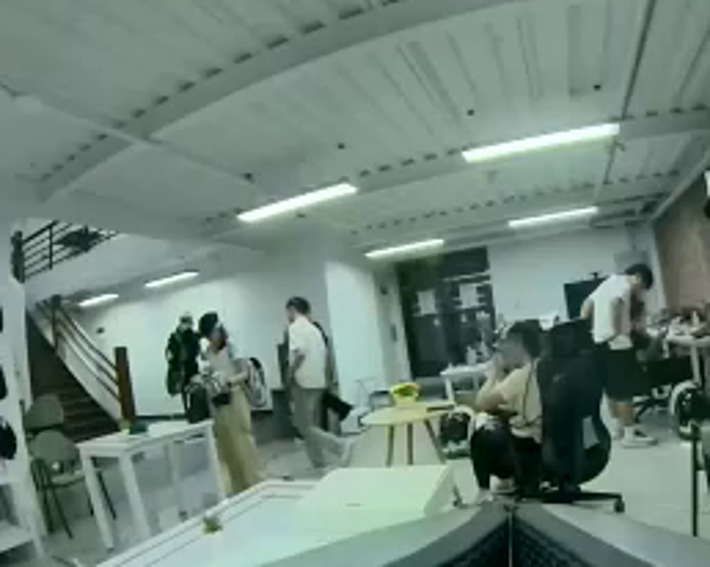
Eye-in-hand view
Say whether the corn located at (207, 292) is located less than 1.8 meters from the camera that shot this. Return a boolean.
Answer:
not in view
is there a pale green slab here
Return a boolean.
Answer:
true
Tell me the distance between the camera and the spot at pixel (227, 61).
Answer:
2.46 meters
